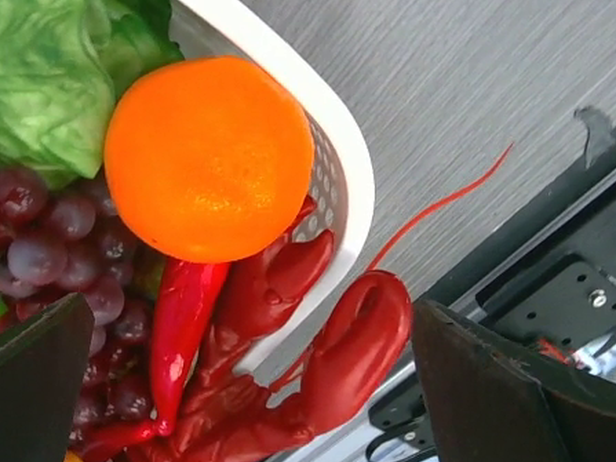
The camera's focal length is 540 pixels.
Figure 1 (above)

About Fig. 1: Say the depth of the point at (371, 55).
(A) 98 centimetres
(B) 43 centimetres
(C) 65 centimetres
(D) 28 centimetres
(D)
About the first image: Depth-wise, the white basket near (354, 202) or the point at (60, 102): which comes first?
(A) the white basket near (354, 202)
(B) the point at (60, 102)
(B)
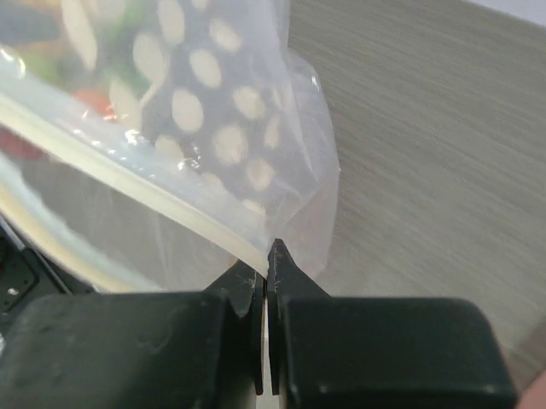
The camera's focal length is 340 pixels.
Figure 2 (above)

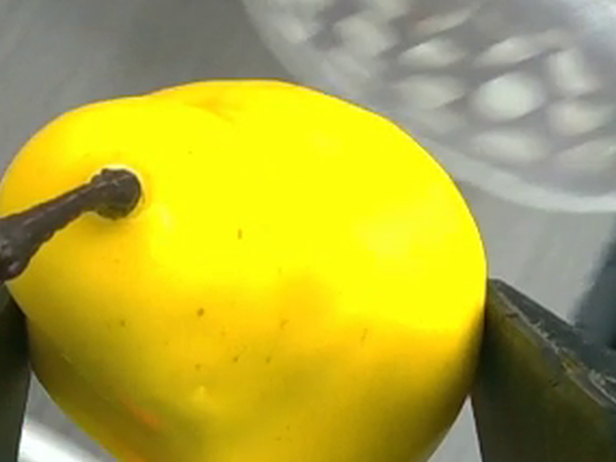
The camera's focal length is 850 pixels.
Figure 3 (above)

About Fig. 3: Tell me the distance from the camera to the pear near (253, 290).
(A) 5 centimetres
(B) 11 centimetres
(B)
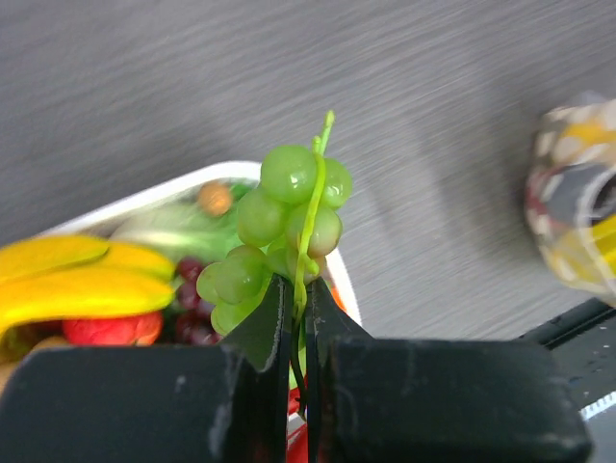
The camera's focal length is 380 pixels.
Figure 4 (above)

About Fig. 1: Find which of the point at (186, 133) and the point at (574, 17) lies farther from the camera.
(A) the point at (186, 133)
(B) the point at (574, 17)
(B)
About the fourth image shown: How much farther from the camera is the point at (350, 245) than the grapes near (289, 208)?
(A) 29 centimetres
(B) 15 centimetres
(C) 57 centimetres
(A)
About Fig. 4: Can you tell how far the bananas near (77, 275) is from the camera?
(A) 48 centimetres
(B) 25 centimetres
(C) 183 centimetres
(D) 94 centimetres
(B)
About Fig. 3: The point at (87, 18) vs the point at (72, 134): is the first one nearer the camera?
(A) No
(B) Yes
(A)
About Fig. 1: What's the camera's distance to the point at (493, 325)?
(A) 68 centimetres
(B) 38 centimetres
(B)
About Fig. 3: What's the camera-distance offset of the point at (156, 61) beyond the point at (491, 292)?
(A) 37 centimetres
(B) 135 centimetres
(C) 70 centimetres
(A)
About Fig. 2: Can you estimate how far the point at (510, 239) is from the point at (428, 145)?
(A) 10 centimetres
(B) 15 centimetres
(B)
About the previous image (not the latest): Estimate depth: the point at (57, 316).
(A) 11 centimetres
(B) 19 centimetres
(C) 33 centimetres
(A)
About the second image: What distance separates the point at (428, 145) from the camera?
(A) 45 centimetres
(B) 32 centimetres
(A)
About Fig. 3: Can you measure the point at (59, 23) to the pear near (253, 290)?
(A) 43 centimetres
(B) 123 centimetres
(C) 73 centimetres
(A)
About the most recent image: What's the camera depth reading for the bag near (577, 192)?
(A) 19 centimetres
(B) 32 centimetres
(B)
